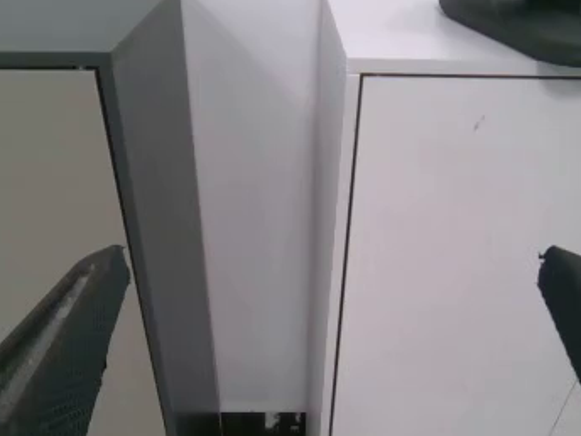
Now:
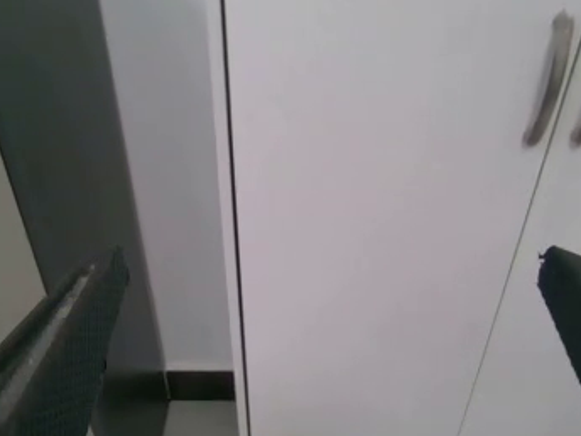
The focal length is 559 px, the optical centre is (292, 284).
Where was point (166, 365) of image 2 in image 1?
[221, 407]
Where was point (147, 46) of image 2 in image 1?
[231, 122]
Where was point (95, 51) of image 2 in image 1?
[187, 132]
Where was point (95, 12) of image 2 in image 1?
[188, 95]
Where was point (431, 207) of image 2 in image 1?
[524, 303]
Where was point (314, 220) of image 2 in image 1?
[416, 314]
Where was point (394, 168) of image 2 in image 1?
[495, 271]
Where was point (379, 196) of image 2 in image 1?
[477, 295]
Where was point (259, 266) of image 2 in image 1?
[358, 351]
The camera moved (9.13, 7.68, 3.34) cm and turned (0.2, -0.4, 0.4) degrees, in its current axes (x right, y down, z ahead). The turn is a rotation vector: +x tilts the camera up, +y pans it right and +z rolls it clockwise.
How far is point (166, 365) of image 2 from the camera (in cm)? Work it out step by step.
Match in image 1: (221, 407)
Lens distortion: small
Without the rotation = (221, 407) rotated by (-0.2, 0.4, -0.4) degrees = (226, 409)
Disparity in x = 226 − 166 = 60 px
Pixels from centre = 226 − 292 = -66 px
Depth = (focal length × move right − pixels from centre × move ahead) / disparity = (559 × 9.13 − (-66) × 3.34) / 60 = (5103.67 − (-220.44)) / 60 = 5324.11 / 60 = 88.7 cm
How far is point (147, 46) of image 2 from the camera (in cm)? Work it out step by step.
Match in image 1: (231, 122)
Lens distortion: small
Without the rotation = (231, 122) rotated by (-0.2, 0.4, -0.4) degrees = (234, 125)
Disparity in x = 234 − 147 = 87 px
Pixels from centre = 234 − 292 = -58 px
Depth = (focal length × move right − pixels from centre × move ahead) / disparity = (559 × 9.13 − (-58) × 3.34) / 87 = (5103.67 − (-193.72)) / 87 = 5297.39 / 87 = 60.9 cm
